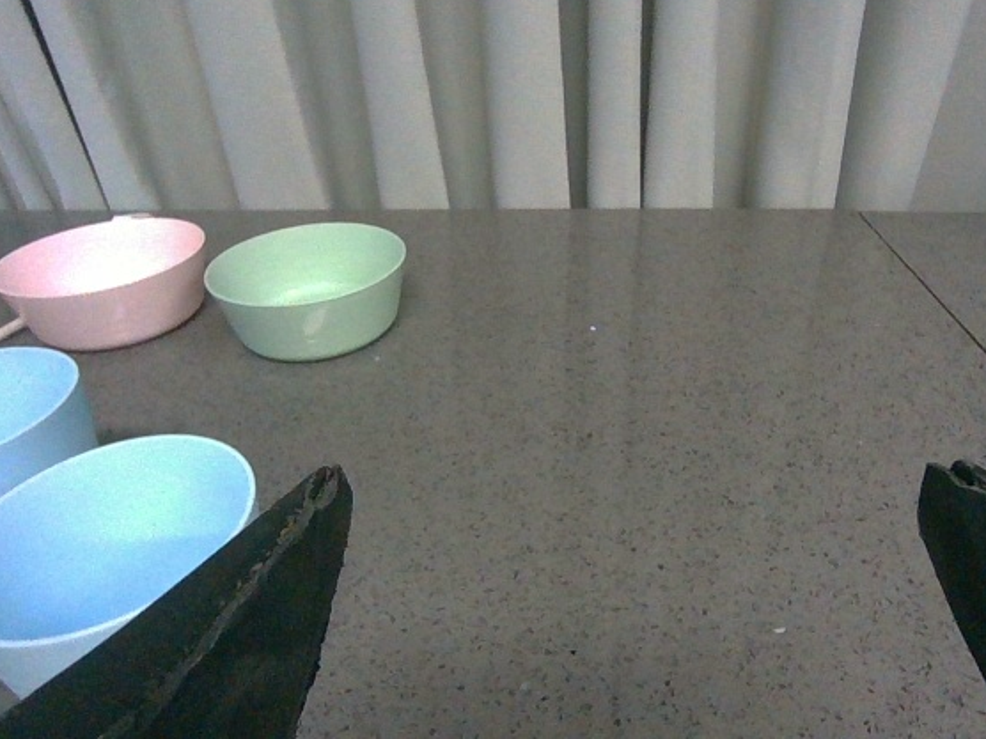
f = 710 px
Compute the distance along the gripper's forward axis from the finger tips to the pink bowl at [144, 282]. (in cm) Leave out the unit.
29.0
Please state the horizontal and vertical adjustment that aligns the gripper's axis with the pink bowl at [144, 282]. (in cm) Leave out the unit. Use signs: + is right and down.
(-25.1, 11.6)
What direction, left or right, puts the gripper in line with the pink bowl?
left
